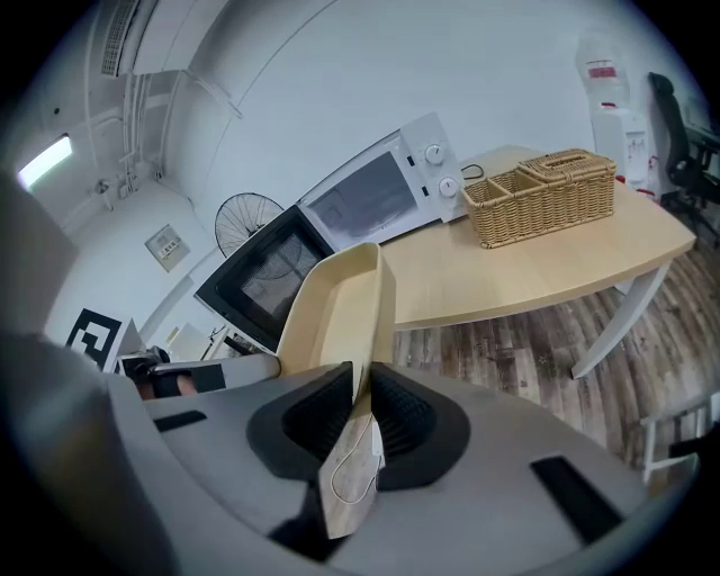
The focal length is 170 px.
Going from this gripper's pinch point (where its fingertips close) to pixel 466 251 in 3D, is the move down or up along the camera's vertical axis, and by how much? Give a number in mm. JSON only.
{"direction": "up", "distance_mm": 118}

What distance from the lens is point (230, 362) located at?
0.115 m

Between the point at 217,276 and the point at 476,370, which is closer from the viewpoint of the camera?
the point at 217,276

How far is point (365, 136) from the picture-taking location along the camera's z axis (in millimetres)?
863

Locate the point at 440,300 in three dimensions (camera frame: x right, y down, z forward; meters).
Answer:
(0.135, 0.029, 0.273)

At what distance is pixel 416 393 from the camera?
68mm

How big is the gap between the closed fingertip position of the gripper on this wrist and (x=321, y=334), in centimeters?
9.9

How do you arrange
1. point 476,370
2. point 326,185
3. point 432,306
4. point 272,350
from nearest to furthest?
1. point 432,306
2. point 272,350
3. point 326,185
4. point 476,370

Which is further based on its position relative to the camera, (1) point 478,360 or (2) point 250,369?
(1) point 478,360

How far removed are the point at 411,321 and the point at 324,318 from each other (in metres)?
0.152

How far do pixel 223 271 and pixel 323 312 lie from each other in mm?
248

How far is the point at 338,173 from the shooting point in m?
0.393

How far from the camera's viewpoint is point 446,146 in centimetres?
26.7

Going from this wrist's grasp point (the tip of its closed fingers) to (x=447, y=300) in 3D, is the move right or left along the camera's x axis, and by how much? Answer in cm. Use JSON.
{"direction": "right", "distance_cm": 15.0}

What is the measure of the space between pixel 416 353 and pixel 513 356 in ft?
1.829

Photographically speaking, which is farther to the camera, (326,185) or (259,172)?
(259,172)

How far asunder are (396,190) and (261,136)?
1.484m

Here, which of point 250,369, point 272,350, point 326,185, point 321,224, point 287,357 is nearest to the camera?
point 250,369

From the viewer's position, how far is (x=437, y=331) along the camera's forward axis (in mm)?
1035

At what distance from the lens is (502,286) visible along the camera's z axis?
217 mm

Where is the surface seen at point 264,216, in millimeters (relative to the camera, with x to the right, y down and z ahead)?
(-743, -520, 1165)

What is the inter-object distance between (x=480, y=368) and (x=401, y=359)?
1.581ft

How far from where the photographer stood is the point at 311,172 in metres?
1.133

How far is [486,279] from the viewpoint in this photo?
24.2 cm

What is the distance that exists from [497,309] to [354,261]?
0.703 ft

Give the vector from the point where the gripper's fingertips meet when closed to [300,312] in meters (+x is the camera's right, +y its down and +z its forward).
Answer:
(-0.065, -0.019, 0.090)

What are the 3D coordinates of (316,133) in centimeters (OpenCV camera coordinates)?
(-30.5, -103.4, 92.4)
